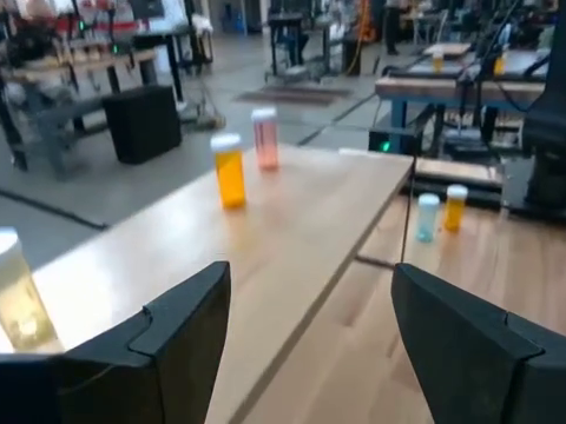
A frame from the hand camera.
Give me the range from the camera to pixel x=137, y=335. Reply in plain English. Pixel x=137, y=335 is at a depth of 6 centimeters.
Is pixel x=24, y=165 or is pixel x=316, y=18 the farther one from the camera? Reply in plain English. Depth comparison of pixel x=24, y=165 and pixel x=316, y=18: the farther is pixel x=316, y=18.
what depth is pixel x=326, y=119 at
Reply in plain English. Pixel x=326, y=119 appears at a camera distance of 396 centimeters.
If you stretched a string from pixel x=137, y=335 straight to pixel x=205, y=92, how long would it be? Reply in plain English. Measured in 3D, the distance from pixel x=137, y=335 to pixel x=205, y=92 is 523 centimeters.
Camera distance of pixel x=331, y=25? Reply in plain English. From where the picture was taken, pixel x=331, y=25 is about 536 centimeters away.
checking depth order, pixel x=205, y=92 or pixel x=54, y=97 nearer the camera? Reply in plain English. Of pixel x=205, y=92 and pixel x=54, y=97, the camera is closer to pixel x=54, y=97.
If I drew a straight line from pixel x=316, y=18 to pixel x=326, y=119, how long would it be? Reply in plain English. The direct distance between pixel x=316, y=18 and pixel x=326, y=119 works out to 228 centimeters.
